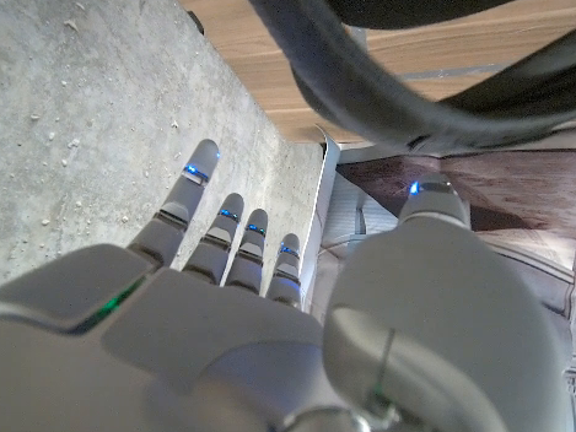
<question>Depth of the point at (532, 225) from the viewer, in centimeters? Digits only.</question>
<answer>48.6</answer>
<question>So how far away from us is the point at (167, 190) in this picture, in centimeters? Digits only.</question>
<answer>37.4</answer>
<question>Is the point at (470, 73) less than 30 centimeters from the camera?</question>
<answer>no</answer>
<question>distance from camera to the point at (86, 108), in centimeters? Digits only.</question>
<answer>26.4</answer>
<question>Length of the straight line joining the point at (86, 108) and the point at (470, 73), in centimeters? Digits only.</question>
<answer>51.2</answer>
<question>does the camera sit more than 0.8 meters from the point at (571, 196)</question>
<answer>no</answer>
